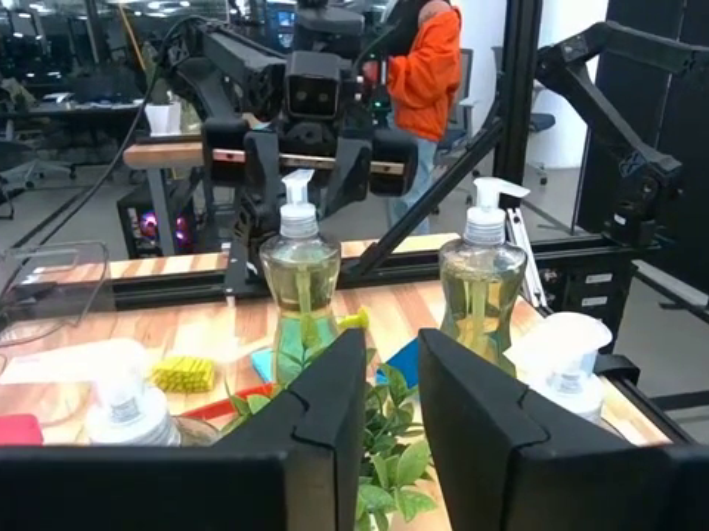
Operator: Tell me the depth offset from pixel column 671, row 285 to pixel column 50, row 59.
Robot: 128 centimetres
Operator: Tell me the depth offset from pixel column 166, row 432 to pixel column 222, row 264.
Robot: 64 centimetres
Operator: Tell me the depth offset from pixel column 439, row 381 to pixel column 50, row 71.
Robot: 360 centimetres
